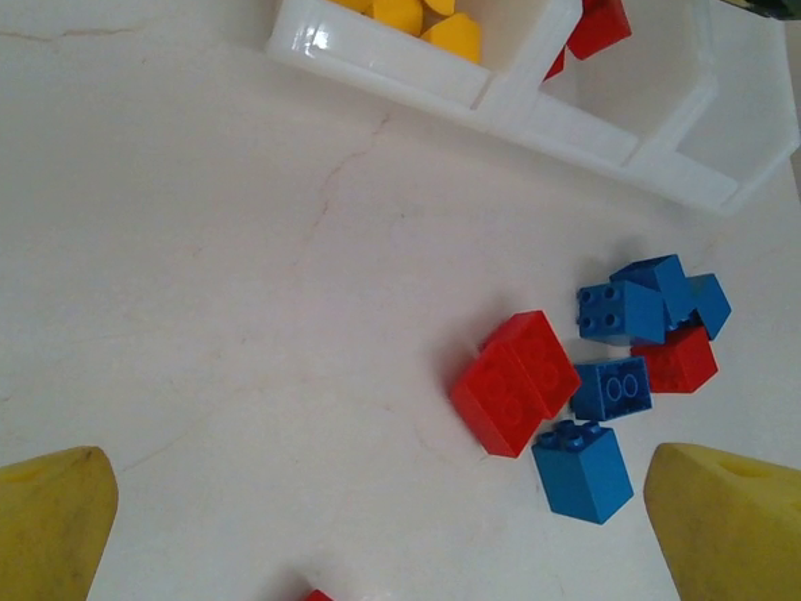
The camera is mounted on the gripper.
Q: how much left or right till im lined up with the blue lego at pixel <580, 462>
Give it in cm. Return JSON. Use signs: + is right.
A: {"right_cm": 10.3}
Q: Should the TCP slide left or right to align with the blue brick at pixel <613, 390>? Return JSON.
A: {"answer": "right"}
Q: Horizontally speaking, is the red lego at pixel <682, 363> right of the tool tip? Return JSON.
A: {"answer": true}
